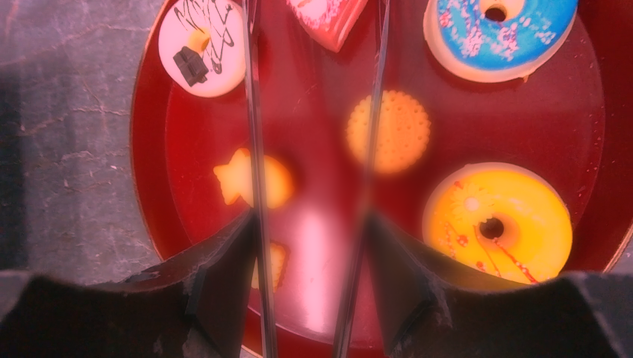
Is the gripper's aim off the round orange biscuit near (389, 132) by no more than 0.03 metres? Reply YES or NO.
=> NO
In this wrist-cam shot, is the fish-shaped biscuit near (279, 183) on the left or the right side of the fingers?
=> left
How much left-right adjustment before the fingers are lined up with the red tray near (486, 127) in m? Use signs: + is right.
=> 0.099
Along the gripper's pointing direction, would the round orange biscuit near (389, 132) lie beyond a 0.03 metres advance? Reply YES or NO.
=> YES
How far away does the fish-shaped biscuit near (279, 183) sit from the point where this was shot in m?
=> 0.201
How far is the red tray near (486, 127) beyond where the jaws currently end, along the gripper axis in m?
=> 0.057
